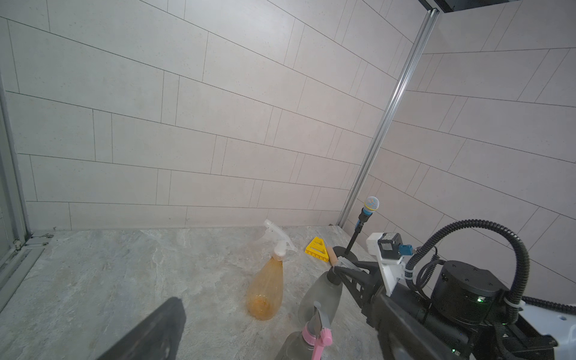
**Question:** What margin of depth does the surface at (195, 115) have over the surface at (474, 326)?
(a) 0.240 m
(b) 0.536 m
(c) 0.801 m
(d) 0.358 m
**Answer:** (d) 0.358 m

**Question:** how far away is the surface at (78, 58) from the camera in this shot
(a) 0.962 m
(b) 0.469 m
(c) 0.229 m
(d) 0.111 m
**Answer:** (b) 0.469 m

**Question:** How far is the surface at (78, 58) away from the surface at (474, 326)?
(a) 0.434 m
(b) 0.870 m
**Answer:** (b) 0.870 m

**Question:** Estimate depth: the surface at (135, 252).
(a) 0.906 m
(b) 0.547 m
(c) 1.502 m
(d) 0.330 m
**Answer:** (b) 0.547 m

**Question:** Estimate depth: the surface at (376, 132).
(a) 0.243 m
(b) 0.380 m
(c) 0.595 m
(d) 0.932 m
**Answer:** (d) 0.932 m

